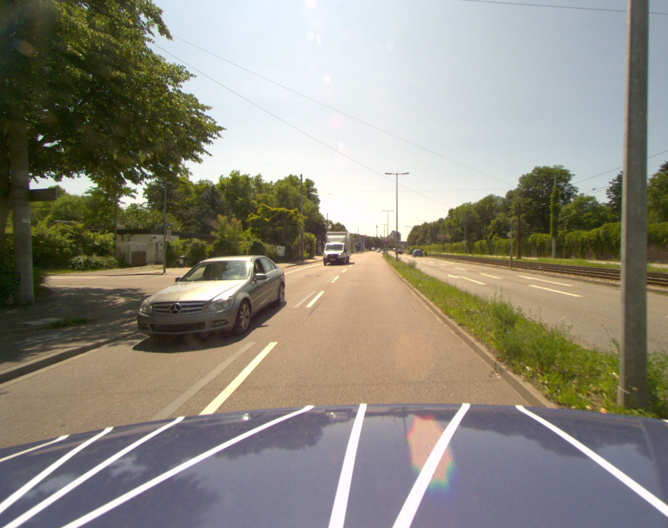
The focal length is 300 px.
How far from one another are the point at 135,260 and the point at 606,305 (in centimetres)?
3214

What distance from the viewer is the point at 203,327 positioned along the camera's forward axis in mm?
5376

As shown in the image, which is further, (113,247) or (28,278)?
(113,247)

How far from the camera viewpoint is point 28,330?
746 cm

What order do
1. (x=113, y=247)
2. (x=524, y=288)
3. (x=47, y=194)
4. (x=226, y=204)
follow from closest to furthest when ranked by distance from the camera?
(x=47, y=194)
(x=524, y=288)
(x=113, y=247)
(x=226, y=204)

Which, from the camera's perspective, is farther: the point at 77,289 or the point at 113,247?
the point at 113,247

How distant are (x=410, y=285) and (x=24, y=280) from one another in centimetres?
1177

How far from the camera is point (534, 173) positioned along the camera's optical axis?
4362 cm

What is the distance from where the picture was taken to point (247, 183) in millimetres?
79188

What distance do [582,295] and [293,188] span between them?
7331cm

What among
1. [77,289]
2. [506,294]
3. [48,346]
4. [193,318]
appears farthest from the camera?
[77,289]

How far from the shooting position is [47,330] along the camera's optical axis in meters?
7.48

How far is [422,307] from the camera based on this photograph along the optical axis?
329 inches

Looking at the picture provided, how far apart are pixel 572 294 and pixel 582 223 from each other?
113 feet

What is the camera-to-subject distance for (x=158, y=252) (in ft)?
102

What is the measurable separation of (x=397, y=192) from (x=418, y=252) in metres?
26.1

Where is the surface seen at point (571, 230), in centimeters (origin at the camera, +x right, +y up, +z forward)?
(2842, 392, 3339)

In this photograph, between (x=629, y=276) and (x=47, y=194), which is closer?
(x=629, y=276)

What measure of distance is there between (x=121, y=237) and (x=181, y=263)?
10411mm

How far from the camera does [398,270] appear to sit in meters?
19.8

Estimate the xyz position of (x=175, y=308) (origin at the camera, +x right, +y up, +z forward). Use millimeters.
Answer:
(-2633, -731, 5471)

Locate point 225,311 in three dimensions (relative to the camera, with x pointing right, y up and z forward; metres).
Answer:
(-1.83, -0.81, 5.54)

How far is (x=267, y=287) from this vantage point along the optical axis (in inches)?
297
